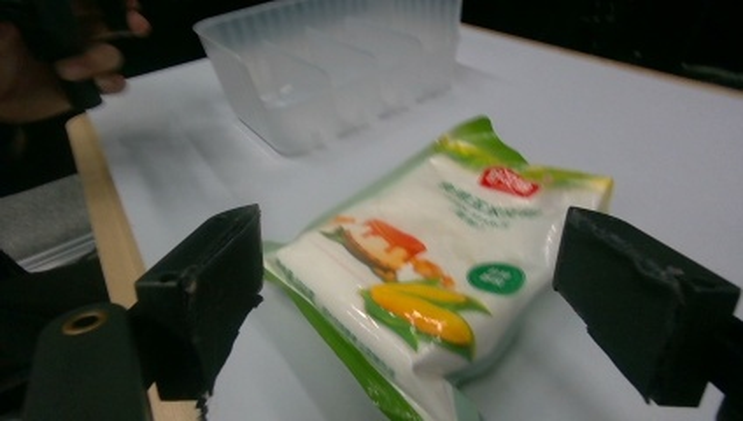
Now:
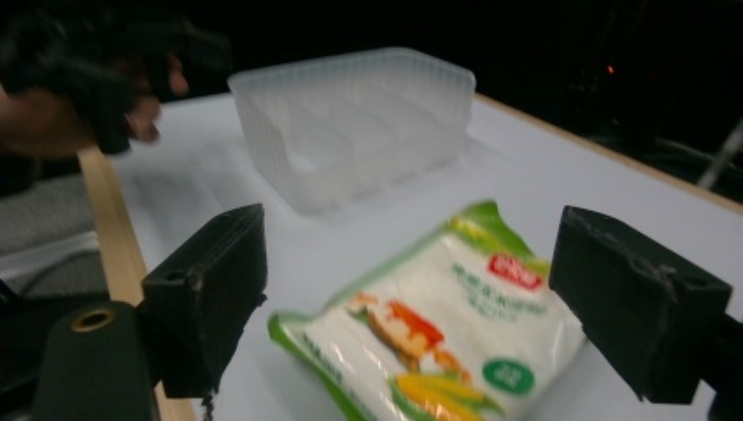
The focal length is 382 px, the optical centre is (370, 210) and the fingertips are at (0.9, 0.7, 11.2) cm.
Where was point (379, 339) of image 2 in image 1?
[354, 255]
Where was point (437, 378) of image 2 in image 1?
[415, 285]
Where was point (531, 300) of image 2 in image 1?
[526, 205]
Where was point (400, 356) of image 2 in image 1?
[376, 269]
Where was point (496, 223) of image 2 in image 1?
[490, 139]
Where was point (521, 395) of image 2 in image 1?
[509, 294]
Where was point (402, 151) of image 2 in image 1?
[384, 78]
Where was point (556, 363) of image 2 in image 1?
[549, 261]
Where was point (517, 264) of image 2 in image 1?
[512, 174]
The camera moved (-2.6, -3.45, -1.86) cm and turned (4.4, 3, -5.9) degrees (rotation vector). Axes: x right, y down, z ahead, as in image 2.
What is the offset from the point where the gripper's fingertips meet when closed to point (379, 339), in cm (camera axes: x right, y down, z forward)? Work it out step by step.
Same point in image 1: (354, 255)
Lens distortion: small
Corrected for the turn = (354, 255) rotated by (-4.4, -3, 5.9) degrees = (327, 282)
Shift in y = 282 - 339 = -57 px
Pixels from centre = 282 - 210 = 72 px
Depth = (focal length * move down - pixels from centre * move ahead) / shift = (382 * (-3.45) - 72 * (-1.86)) / (-57) = (-1317.9 - (-133.92)) / (-57) = -1183.98 / (-57) = 20.8 cm
Right of the camera = (x - centre x) * depth / focal length = (379 - 370) * 20.8 / 382 = 0.5 cm
Down from the camera = (y - centre y) * depth / focal length = (339 - 210) * 20.8 / 382 = 7.0 cm
Offset = (right, down, depth) - fingertips = (0.5, 7.0, 20.8) - (0.9, 0.7, 11.2) = (-0.4, 6.3, 9.6) cm
Would the fingertips close on that exact spot? no
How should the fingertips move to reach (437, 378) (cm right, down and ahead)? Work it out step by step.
Same point in image 1: (415, 285)
Lens distortion: small
Corrected for the turn = (415, 285) rotated by (-4.4, -3, 5.9) degrees = (386, 319)
Shift in y = 319 - 378 = -59 px
Pixels from centre = 319 - 210 = 109 px
Depth = (focal length * move down - pixels from centre * move ahead) / shift = (382 * (-3.45) - 109 * (-1.86)) / (-59) = (-1317.9 - (-202.74)) / (-59) = -1115.16 / (-59) = 18.9 cm
Right of the camera = (x - centre x) * depth / focal length = (437 - 370) * 18.9 / 382 = 3.3 cm
Down from the camera = (y - centre y) * depth / focal length = (378 - 210) * 18.9 / 382 = 8.3 cm
Offset = (right, down, depth) - fingertips = (3.3, 8.3, 18.9) - (0.9, 0.7, 11.2) = (2.4, 7.6, 7.7) cm
Would the fingertips close on that exact spot? no
